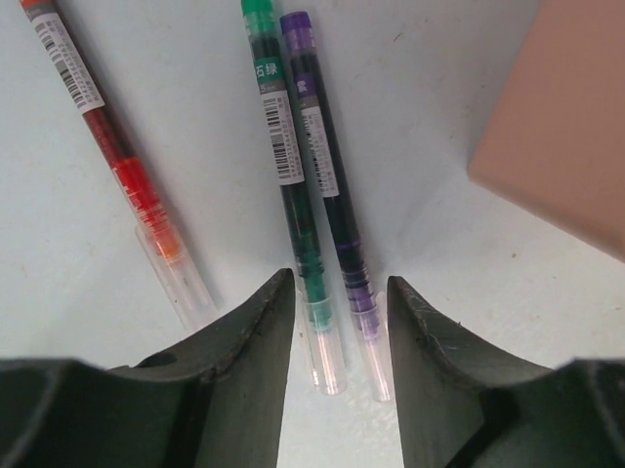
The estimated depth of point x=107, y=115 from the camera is 141 mm.
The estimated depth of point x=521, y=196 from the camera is 100 mm.
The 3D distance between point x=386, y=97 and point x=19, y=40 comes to 122 mm.
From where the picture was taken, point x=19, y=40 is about 144 mm away.
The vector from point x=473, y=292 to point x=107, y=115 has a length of 143 mm.
